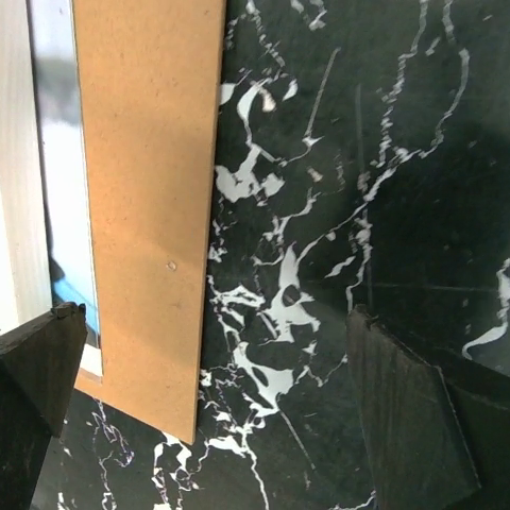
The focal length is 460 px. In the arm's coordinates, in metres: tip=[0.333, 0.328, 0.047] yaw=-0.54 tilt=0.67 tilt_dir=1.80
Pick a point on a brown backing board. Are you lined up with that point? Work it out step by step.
Brown backing board: at (150, 43)
Where the gripper would land if lowered vertically: (252, 279)
Offset right in the image ≈ -0.034 m
Offset up in the image ≈ 0.081 m
Image right, in the arm's axes = (cos(yaw), sin(yaw)) = (cos(-0.54), sin(-0.54)) = (0.858, -0.514)
Image up, in the arm's axes = (-sin(yaw), cos(yaw)) = (0.514, 0.858)
Move = offset right × image right + offset up × image up = -0.034 × (0.858, -0.514) + 0.081 × (0.514, 0.858) = (0.012, 0.087) m
Goal = tip + move = (0.333, 0.328) + (0.012, 0.087) = (0.345, 0.415) m
Distance to move = √(0.012² + 0.087²) = 0.088 m
Lined up (within 0.02 m)? 0.088 ≥ 0.02, so no
